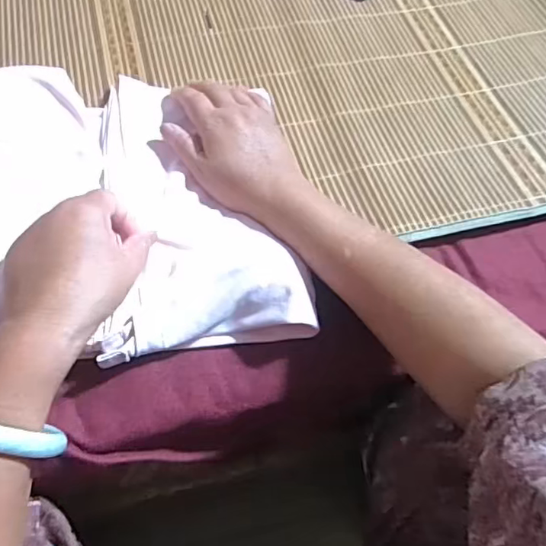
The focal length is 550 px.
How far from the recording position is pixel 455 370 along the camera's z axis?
1.218 ft

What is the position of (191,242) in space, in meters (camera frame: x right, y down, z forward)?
(-0.065, -0.025, 0.435)

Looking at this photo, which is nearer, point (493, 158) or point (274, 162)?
point (274, 162)

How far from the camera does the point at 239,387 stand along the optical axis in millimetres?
442

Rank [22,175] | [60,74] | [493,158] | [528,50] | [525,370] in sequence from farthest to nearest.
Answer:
[528,50] > [493,158] > [60,74] > [22,175] > [525,370]

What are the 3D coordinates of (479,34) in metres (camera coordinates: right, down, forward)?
(0.241, -0.281, 0.644)

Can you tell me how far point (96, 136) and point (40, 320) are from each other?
22.0cm

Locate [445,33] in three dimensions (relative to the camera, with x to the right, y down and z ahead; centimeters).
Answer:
(20.2, -28.3, 64.1)

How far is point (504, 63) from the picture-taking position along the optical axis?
621 millimetres

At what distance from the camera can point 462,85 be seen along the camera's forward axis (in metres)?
0.60

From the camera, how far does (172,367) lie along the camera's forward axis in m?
0.43

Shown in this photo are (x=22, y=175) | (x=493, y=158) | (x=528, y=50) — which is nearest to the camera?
(x=22, y=175)

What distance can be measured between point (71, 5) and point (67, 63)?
88mm

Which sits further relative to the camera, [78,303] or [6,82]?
[6,82]

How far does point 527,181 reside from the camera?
541 mm

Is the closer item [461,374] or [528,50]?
[461,374]

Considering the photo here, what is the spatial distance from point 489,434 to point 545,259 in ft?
0.80

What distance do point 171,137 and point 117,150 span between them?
50mm

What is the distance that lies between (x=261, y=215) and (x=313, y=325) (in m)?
0.10

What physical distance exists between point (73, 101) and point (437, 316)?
1.174 ft

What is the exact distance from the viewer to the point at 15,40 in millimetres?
547

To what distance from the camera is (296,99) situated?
1.852ft

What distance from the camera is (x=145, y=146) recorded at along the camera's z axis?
495mm
